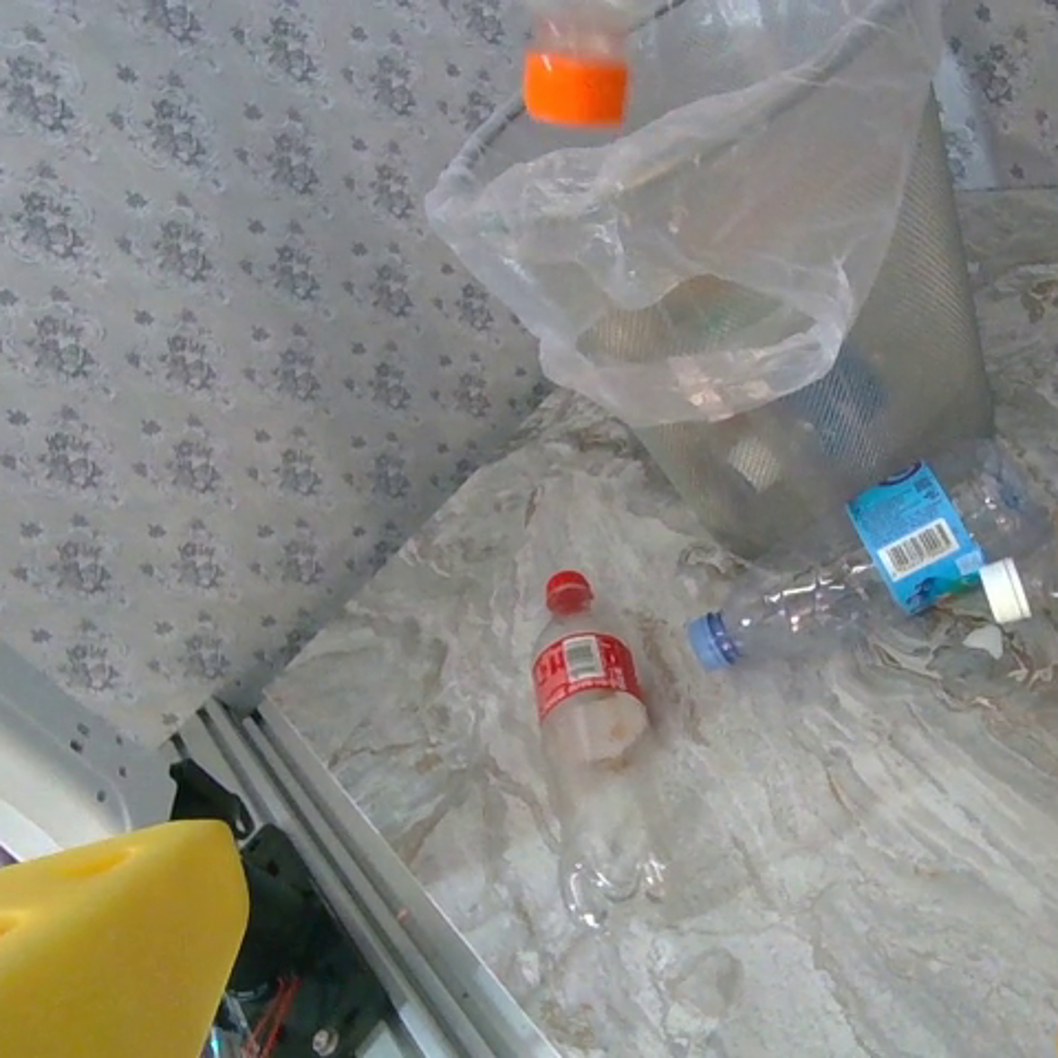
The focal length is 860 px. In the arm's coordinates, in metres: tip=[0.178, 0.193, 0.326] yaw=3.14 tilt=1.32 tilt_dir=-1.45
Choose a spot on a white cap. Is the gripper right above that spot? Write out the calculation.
White cap: pixel (1008, 587)
Spot straight below the gripper: below the picture
Gap right in the picture ≈ 0.059 m
Gap up in the picture ≈ 0.245 m
Picture right, in the arm's axes = (cos(yaw), sin(yaw)) = (cos(3.14), sin(3.14)) = (-1.000, 0.002)
Picture up, in the arm's axes = (-sin(yaw), cos(yaw)) = (-0.002, -1.000)
Move = gap right × picture right + gap up × picture up = 0.059 × (-1.000, 0.002) + 0.245 × (-0.002, -1.000) = (-0.059, -0.245) m
Goal = tip + move = (0.178, 0.193) + (-0.059, -0.245) = (0.119, -0.052) m
Distance to move = √((-0.059)² + (-0.245)²) = 0.252 m
Lined up (within 0.02 m)? 0.252 ≥ 0.02, so no
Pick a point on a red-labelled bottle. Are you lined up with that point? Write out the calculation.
Red-labelled bottle: pixel (591, 695)
Spot straight below the gripper: below the picture
Gap right in the picture ≈ -0.166 m
Gap up in the picture ≈ 0.255 m
Picture right, in the arm's axes = (cos(yaw), sin(yaw)) = (cos(3.14), sin(3.14)) = (-1.000, 0.002)
Picture up, in the arm's axes = (-sin(yaw), cos(yaw)) = (-0.002, -1.000)
Move = gap right × picture right + gap up × picture up = -0.166 × (-1.000, 0.002) + 0.255 × (-0.002, -1.000) = (0.165, -0.255) m
Goal = tip + move = (0.178, 0.193) + (0.165, -0.255) = (0.343, -0.062) m
Distance to move = √(0.165² + (-0.255)²) = 0.304 m
Lined up (within 0.02 m)? 0.304 ≥ 0.02, so no
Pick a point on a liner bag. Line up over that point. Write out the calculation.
Liner bag: pixel (677, 265)
Spot straight below the gripper: below the picture
Gap right in the picture ≈ -0.017 m
Gap up in the picture ≈ 0.281 m
Picture right, in the arm's axes = (cos(yaw), sin(yaw)) = (cos(3.14), sin(3.14)) = (-1.000, 0.002)
Picture up, in the arm's axes = (-sin(yaw), cos(yaw)) = (-0.002, -1.000)
Move = gap right × picture right + gap up × picture up = -0.017 × (-1.000, 0.002) + 0.281 × (-0.002, -1.000) = (0.016, -0.281) m
Goal = tip + move = (0.178, 0.193) + (0.016, -0.281) = (0.194, -0.088) m
Distance to move = √(0.016² + (-0.281)²) = 0.281 m
Lined up to begin with (within 0.02 m)? 0.281 ≥ 0.02, so no
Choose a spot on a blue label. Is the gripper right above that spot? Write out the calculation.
Blue label: pixel (913, 532)
Spot straight below the gripper: below the picture
Gap right in the picture ≈ 0.027 m
Gap up in the picture ≈ 0.279 m
Picture right, in the arm's axes = (cos(yaw), sin(yaw)) = (cos(3.14), sin(3.14)) = (-1.000, 0.002)
Picture up, in the arm's axes = (-sin(yaw), cos(yaw)) = (-0.002, -1.000)
Move = gap right × picture right + gap up × picture up = 0.027 × (-1.000, 0.002) + 0.279 × (-0.002, -1.000) = (-0.028, -0.279) m
Goal = tip + move = (0.178, 0.193) + (-0.028, -0.279) = (0.150, -0.086) m
Distance to move = √((-0.028)² + (-0.279)²) = 0.280 m
Lined up (within 0.02 m)? 0.280 ≥ 0.02, so no
